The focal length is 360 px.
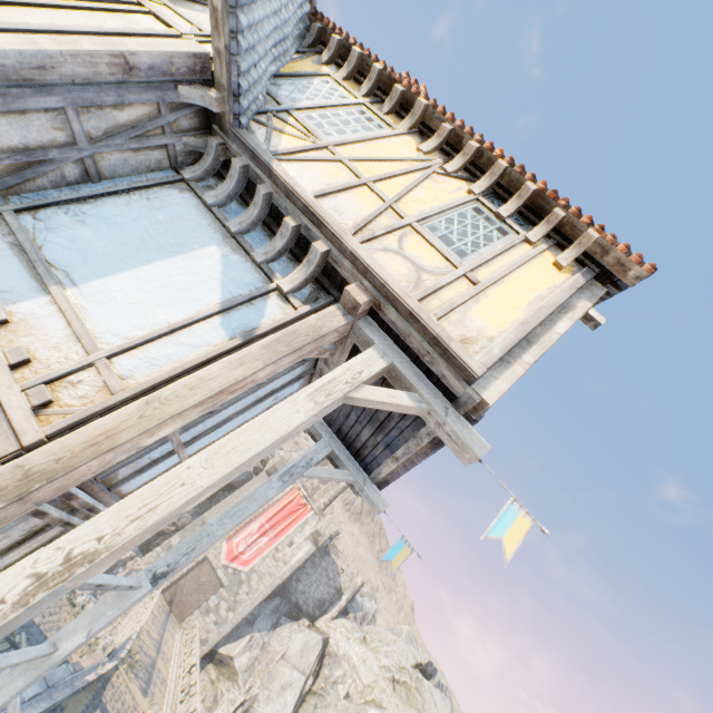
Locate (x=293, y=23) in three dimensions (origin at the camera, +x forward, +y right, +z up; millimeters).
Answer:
(5395, -952, 5032)

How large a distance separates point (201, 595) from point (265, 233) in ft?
116

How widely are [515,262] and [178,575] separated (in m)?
36.1

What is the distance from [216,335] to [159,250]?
123 centimetres

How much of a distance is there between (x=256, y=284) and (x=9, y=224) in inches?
90.9

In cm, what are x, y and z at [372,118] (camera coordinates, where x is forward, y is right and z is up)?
(543, 25, 362)

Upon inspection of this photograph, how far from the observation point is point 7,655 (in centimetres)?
295

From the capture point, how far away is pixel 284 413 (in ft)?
9.69

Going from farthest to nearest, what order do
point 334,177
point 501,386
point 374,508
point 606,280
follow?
1. point 374,508
2. point 606,280
3. point 334,177
4. point 501,386

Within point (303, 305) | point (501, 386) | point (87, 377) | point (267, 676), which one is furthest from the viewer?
point (267, 676)

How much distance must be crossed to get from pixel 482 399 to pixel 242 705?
36.3 metres

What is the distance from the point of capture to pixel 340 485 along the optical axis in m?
42.7

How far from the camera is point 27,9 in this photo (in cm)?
354

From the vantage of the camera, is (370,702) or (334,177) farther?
(370,702)

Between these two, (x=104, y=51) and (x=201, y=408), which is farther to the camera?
(x=104, y=51)

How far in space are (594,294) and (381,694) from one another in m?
38.5

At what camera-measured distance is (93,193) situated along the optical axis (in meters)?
3.86

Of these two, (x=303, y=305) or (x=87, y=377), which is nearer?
(x=87, y=377)

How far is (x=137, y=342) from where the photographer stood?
3094 millimetres

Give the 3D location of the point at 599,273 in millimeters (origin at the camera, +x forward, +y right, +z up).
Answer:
(4762, 3251, 1109)

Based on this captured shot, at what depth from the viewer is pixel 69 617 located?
1220 centimetres

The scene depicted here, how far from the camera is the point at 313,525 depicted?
35.2m

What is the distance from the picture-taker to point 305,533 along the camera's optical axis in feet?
114
